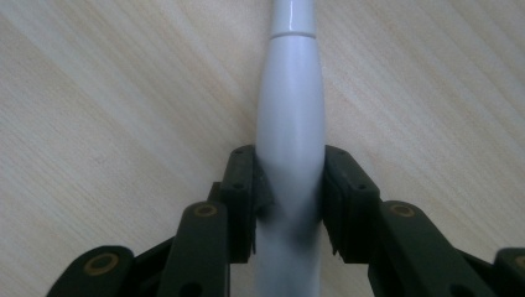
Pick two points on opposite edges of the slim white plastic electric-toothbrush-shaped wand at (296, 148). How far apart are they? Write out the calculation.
Real size ≈ 2.1 cm
Edges: (256, 148), (323, 148)
Size in the image = 323 - 256 = 67 px
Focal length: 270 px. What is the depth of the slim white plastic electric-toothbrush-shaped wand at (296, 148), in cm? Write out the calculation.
Distance = focal length * real size / size in the image = 270 * 2.1 / 67 = 8.5 cm
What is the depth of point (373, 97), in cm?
10.8
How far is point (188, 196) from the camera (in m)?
0.115
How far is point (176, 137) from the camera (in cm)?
11.1
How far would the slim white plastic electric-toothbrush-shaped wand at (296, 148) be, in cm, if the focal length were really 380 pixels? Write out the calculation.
Distance = focal length * real size / size in the image = 380 * 2.1 / 67 = 11.9 cm
